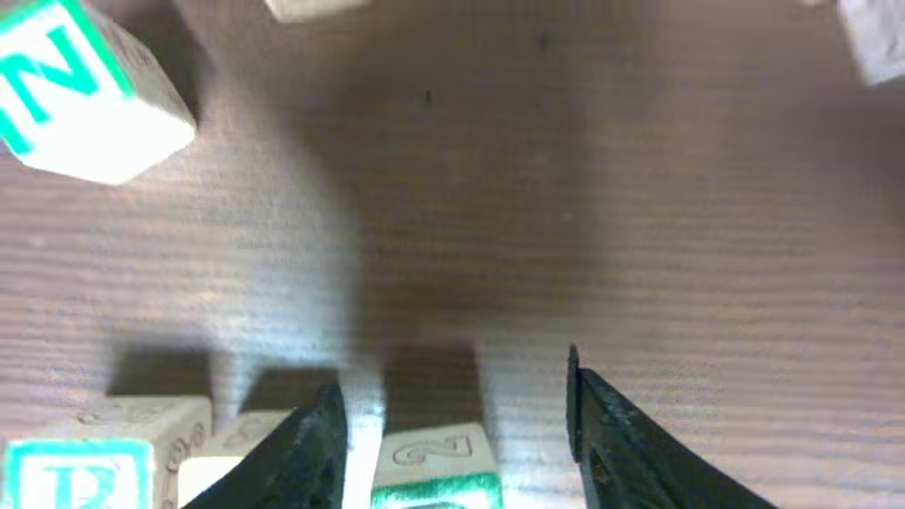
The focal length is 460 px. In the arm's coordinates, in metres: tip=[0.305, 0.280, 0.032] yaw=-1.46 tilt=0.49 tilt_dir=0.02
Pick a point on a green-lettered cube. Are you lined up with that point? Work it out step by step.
Green-lettered cube: at (434, 474)
Where the gripper would land: (441, 380)
Offset right in the picture: about -0.003 m
Offset up in the picture: about -0.018 m
Picture right, in the arm's axes = (cos(yaw), sin(yaw)) = (cos(-1.46), sin(-1.46)) = (0.111, -0.994)
Picture up, in the arm's axes = (-sin(yaw), cos(yaw)) = (0.994, 0.111)
Move = offset right * picture right + offset up * picture up = -0.003 * (0.111, -0.994) + (-0.018) * (0.994, 0.111) = (-0.018, 0.001) m
Target = tip + move = (0.305, 0.280) + (-0.018, 0.001) = (0.287, 0.281) m
Distance to move = sqrt((-0.018)^2 + 0.001^2) = 0.018 m
Lined up (within 0.02 m)? 0.018 < 0.02, so yes
